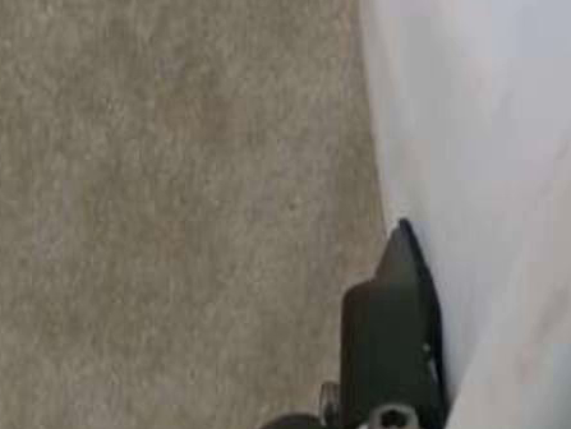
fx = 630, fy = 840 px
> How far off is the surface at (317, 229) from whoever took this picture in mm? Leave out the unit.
447
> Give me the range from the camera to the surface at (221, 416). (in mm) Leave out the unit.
410
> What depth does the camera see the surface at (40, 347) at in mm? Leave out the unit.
367
